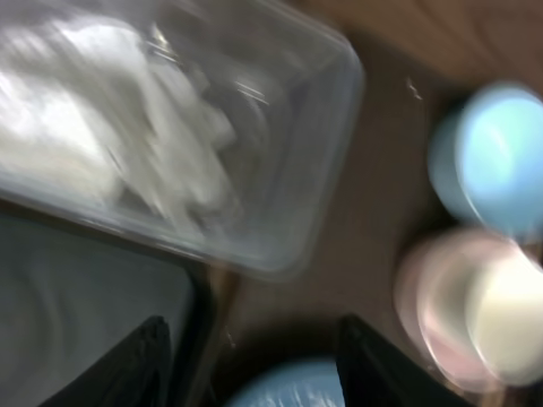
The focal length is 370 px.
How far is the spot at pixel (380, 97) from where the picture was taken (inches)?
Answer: 12.9 in
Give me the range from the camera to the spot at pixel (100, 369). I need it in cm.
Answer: 6.4 cm
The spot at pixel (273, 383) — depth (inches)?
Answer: 11.3 in
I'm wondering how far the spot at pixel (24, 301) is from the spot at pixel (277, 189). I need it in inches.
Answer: 7.7 in
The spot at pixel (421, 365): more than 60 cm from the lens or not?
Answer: No
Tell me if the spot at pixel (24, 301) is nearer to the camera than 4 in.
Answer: No
